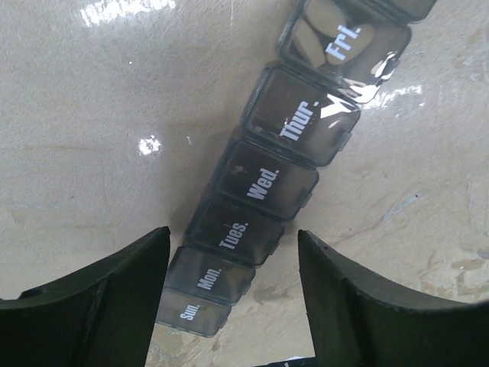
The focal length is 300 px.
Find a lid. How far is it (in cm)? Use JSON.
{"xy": [296, 115], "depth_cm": 10.7}
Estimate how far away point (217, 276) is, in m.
0.143
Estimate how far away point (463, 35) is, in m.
0.117
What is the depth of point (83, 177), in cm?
14.2
